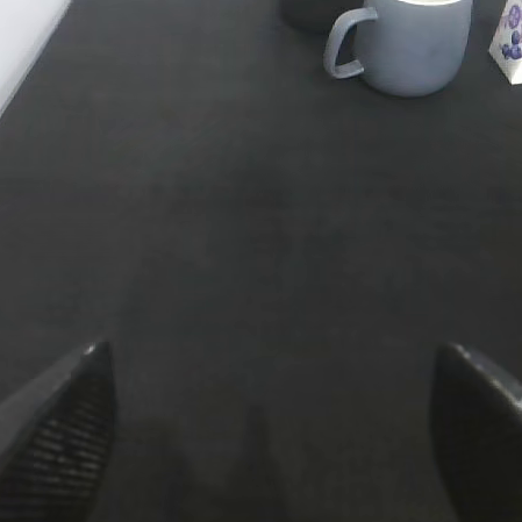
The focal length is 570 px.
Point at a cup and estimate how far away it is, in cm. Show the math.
Pixel: (413, 21)
Edges: (339, 16), (466, 39)
Size in pixels = √((466 − 339)² + (39 − 16)²) = 129 px
Physical size ≈ 10.3 cm
Distance = focal length × physical size / size in pixels = 570 × 10.3 / 129 = 45.5 cm
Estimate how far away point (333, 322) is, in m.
0.33
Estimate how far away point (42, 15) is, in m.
0.57
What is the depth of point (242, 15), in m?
0.57
